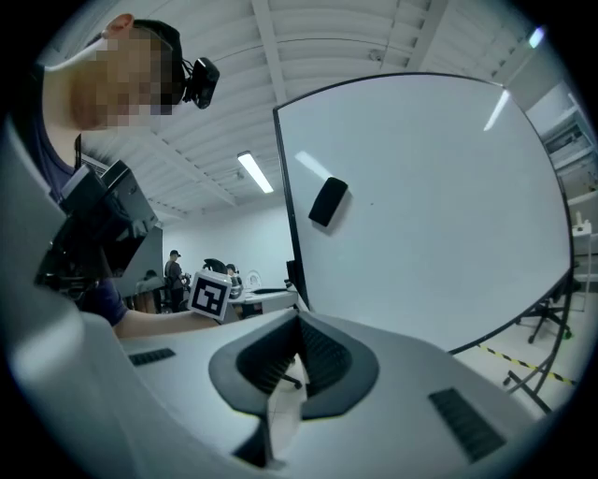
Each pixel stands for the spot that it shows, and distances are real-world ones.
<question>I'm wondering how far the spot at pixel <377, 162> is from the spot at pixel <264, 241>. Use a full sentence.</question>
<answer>The spot at pixel <264, 241> and the spot at pixel <377, 162> are 3.16 m apart.</answer>
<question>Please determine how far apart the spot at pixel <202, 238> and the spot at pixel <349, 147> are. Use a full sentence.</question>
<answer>A straight line from the spot at pixel <202, 238> to the spot at pixel <349, 147> would be 4.17 m long.</answer>
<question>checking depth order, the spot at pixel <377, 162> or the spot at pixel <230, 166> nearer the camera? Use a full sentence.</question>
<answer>Between the spot at pixel <377, 162> and the spot at pixel <230, 166>, the one more in the foreground is the spot at pixel <377, 162>.</answer>
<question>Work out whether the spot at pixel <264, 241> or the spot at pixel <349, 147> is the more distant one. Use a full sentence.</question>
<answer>Of the spot at pixel <264, 241> and the spot at pixel <349, 147>, the camera is farther from the spot at pixel <264, 241>.</answer>
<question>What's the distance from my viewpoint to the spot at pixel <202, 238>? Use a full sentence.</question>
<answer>From where the picture was taken, the spot at pixel <202, 238> is about 3.43 m away.</answer>
